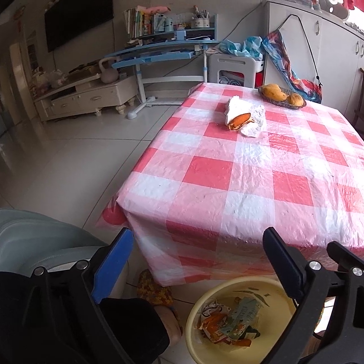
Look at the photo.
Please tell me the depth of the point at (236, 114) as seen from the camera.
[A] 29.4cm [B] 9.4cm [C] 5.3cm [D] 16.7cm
A
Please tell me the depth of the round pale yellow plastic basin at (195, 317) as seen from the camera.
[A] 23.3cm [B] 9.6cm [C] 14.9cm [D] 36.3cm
A
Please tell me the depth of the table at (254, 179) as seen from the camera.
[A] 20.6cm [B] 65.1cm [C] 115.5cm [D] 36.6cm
A
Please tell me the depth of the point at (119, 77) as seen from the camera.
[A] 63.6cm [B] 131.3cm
B
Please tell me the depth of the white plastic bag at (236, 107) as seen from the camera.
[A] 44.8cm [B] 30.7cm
B
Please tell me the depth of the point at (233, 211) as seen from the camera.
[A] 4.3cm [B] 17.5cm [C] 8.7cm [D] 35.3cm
B
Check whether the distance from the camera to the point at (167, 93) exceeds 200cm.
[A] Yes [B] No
B
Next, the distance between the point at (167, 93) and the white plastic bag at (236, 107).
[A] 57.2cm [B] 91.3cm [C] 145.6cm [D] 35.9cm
C
